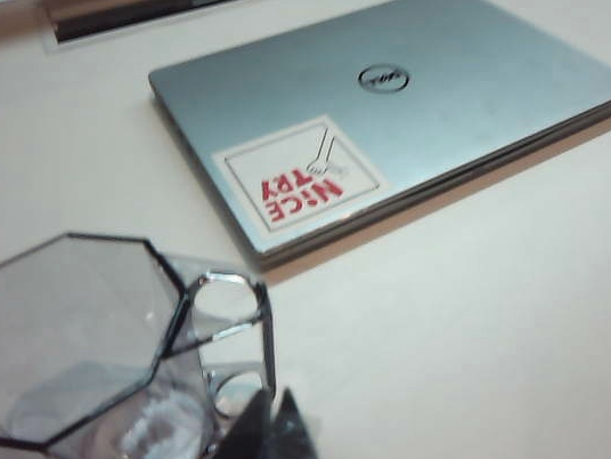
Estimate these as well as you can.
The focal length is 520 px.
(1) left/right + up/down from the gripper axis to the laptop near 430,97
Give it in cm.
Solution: Move 8.5 centimetres right and 4.1 centimetres down.
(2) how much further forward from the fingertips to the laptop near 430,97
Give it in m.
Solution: About 0.315 metres, forward only.
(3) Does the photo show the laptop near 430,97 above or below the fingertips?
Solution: The laptop near 430,97 appears above the fingertips in the photo.
